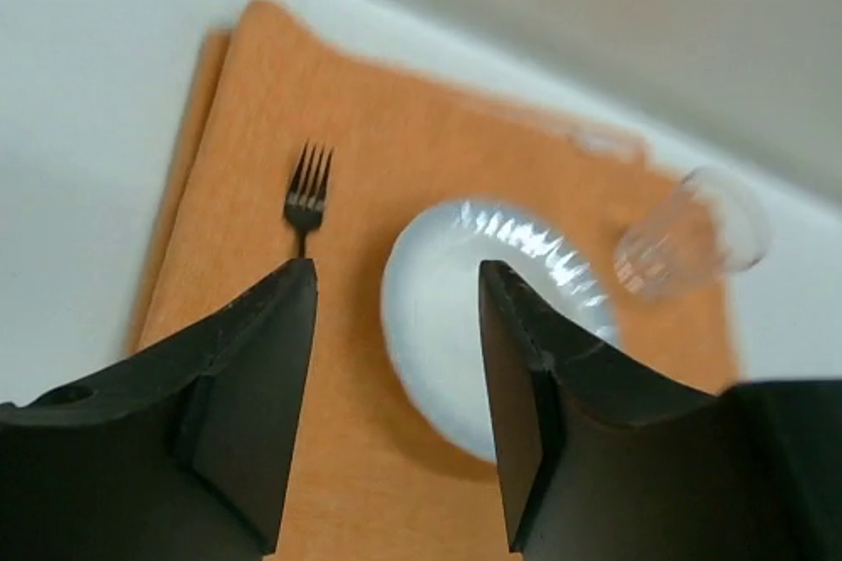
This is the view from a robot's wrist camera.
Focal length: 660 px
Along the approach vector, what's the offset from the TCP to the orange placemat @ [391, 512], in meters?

0.014 meters.

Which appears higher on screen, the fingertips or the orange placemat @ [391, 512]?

The fingertips.

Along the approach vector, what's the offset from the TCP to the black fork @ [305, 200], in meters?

0.194 meters.

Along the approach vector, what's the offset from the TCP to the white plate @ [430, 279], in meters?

0.152 meters.

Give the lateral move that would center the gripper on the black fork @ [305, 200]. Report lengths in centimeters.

Left 7.7 centimeters.

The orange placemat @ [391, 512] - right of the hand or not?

Nope.

